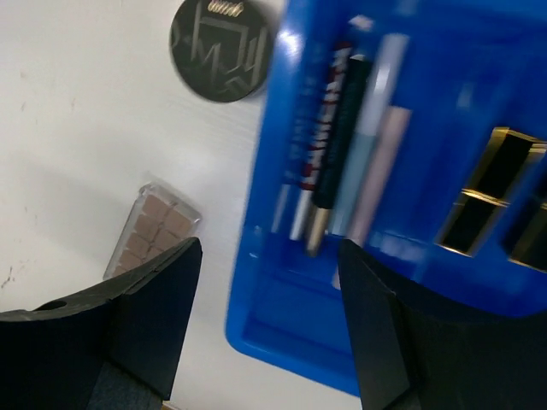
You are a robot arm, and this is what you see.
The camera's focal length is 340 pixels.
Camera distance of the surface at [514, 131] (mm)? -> 174 mm
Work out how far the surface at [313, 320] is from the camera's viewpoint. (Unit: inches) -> 8.5 in
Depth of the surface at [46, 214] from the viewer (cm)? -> 31.4 cm
